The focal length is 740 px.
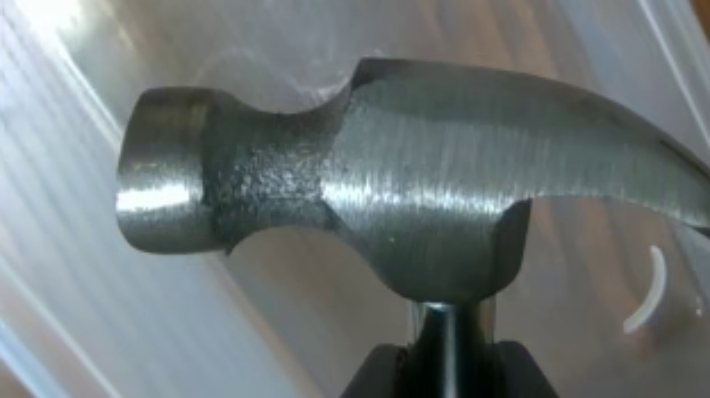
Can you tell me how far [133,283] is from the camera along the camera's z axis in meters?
0.301

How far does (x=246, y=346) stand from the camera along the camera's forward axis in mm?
311

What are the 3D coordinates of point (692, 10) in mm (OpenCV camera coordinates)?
(126, -70, 258)

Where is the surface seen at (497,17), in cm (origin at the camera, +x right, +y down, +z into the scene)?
(5.2, -6.6, 26.1)

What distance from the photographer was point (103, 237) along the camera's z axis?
11.60 inches

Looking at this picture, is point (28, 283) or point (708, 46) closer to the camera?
point (708, 46)

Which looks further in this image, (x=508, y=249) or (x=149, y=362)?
(x=149, y=362)

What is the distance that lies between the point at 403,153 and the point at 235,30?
207mm

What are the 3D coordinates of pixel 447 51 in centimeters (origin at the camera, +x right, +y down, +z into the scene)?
(3.4, -5.4, 26.5)

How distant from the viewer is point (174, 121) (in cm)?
7.4

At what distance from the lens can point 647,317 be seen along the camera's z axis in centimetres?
30.4

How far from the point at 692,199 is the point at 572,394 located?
26.3 cm

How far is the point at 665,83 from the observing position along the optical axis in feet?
0.878

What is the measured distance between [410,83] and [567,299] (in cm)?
24.8

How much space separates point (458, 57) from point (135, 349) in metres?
0.173

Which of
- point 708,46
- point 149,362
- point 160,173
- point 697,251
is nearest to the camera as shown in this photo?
point 160,173

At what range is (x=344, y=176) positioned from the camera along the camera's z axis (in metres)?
0.072

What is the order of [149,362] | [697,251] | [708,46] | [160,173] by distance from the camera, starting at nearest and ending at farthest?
1. [160,173]
2. [708,46]
3. [697,251]
4. [149,362]

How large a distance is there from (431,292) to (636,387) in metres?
0.275

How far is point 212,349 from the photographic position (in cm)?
31.1

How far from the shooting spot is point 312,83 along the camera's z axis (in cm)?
27.1

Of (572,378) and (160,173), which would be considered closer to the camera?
(160,173)
